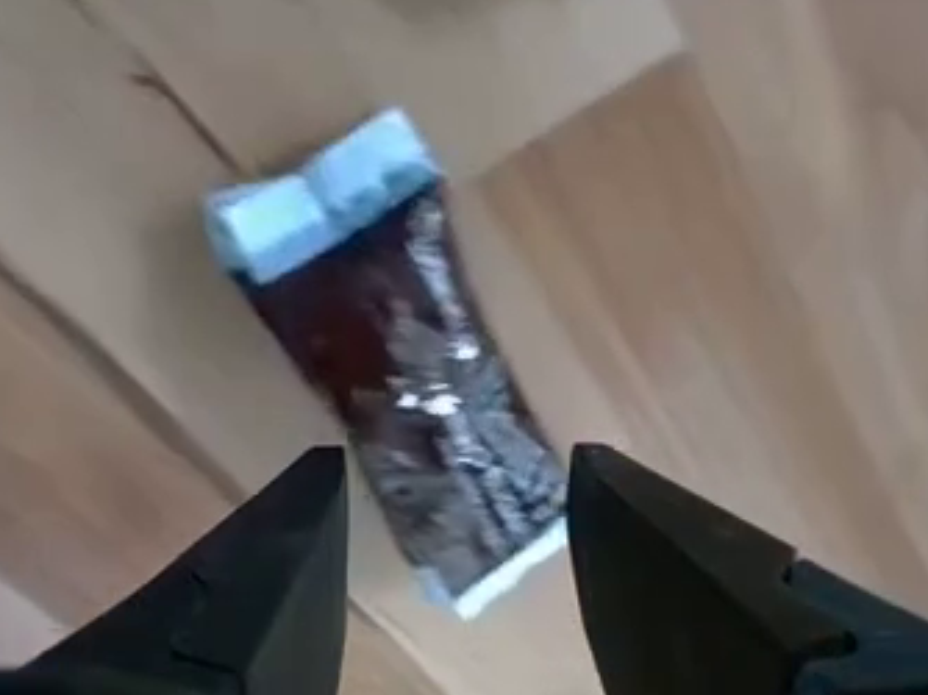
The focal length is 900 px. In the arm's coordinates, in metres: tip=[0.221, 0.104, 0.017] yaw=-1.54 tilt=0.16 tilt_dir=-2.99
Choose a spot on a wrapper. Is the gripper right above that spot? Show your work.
Wrapper: at (329, 234)
Spot straight below the gripper: (457, 387)
Error right in the image ≈ -0.017 m
Error up in the image ≈ 0.024 m
Image right, in the arm's axes = (cos(yaw), sin(yaw)) = (cos(-1.54), sin(-1.54)) = (0.031, -1.000)
Image up, in the arm's axes = (-sin(yaw), cos(yaw)) = (1.000, 0.031)
Move = error right × image right + error up × image up = -0.017 × (0.031, -1.000) + 0.024 × (1.000, 0.031) = (0.023, 0.018) m
Goal = tip + move = (0.221, 0.104) + (0.023, 0.018) = (0.244, 0.122) m
Distance to move = √(0.023² + 0.018²) = 0.029 m
Lined up (within 0.02 m)? 0.029 ≥ 0.02, so no
